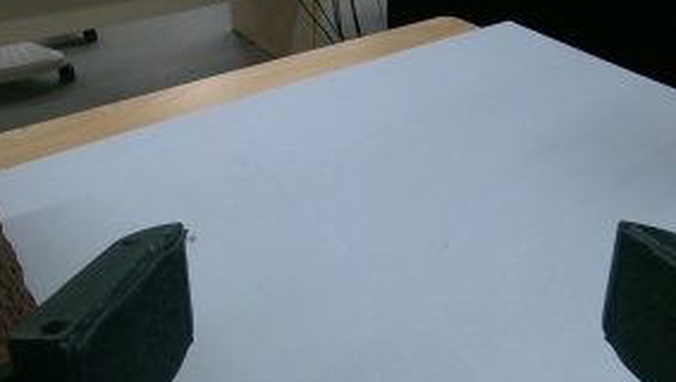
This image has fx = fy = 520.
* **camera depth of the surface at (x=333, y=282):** 32cm.
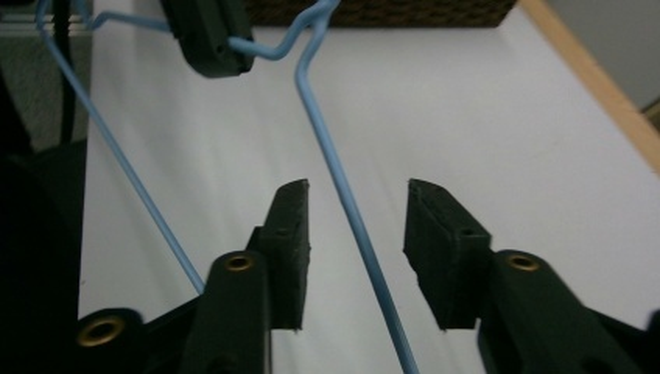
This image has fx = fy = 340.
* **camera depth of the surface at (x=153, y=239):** 21cm.
